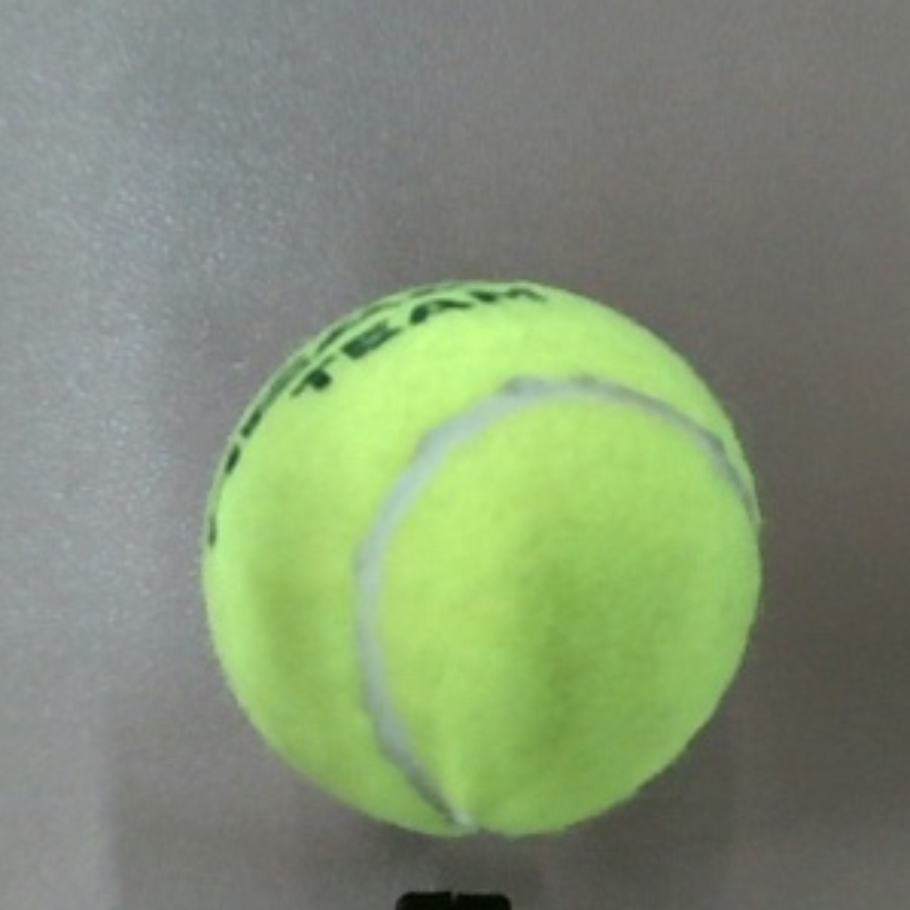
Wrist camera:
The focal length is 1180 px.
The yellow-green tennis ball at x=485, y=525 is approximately 59 mm in width.
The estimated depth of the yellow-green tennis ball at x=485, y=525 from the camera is 113 mm.
